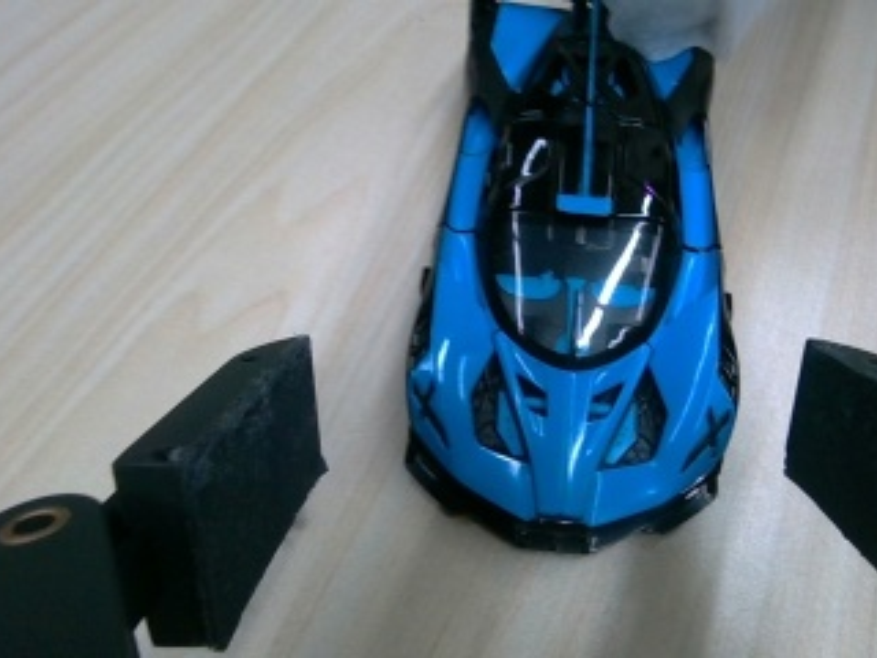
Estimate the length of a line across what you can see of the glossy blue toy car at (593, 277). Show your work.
Actual span ≈ 6.3 cm
Opposite edges: (426, 272), (719, 281)
Span in pixels = √((719 - 426)² + (281 - 272)²) = 293 px
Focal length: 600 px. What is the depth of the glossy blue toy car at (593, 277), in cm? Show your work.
Distance = focal length · actual span / span in pixels = 600 · 6.3 / 293 = 12.9 cm
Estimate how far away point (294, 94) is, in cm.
19.0
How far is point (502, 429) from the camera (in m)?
0.118
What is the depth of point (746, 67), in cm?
19.3
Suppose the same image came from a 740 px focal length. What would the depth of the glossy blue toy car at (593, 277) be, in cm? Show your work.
Distance = focal length · actual span / span in pixels = 740 · 6.3 / 293 = 15.9 cm
